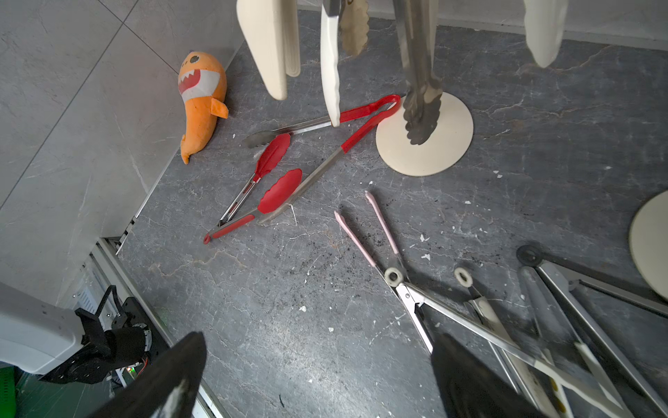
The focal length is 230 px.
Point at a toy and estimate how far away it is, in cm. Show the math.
Location: (203, 80)
Opposite edges: (185, 108), (226, 106)
Size in the image = √((226 − 185)² + (108 − 106)²) = 41 px
Real size ≈ 8.4 cm
Depth = focal length × real size ÷ size in the image = 230 × 8.4 ÷ 41 = 47.1 cm
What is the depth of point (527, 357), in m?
0.233
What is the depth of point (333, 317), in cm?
34.7
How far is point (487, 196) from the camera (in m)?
0.316
